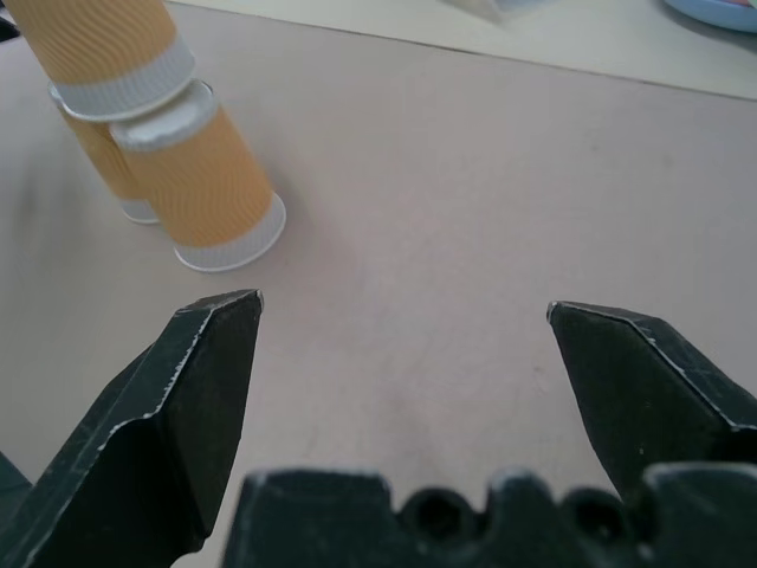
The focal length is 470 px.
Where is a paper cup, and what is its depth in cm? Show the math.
Pixel: (214, 201)
Opposite edges: (163, 107), (248, 262)
Size in pixels = √((248 - 163)² + (262 - 107)²) = 177 px
Real size ≈ 9.0 cm
Depth = focal length × real size / size in pixels = 470 × 9.0 / 177 = 23.9 cm
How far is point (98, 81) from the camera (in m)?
0.203
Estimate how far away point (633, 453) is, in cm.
7.5
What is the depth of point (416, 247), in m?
0.261
